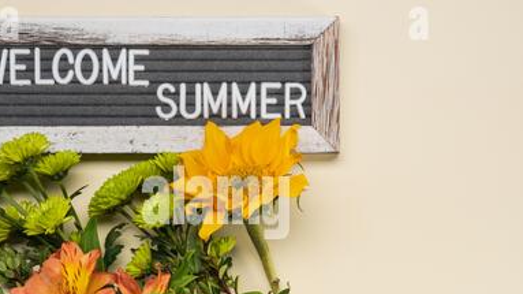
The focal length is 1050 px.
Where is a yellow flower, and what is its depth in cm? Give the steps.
Position in the image: (242, 171)
Opposite edges: (186, 196), (297, 142)
Apparent size = sqrt((297 - 186)^2 + (196 - 142)^2) = 123 px
Real size ≈ 8.6 cm
Depth = focal length * real size / apparent size = 1050 * 8.6 / 123 = 73.4 cm
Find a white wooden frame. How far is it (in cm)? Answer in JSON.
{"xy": [131, 33], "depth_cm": 77.2}
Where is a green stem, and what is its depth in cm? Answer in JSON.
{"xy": [275, 289], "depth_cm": 77.3}
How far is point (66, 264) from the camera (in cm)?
71.0
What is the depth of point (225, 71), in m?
0.775
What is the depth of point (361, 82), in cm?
78.4
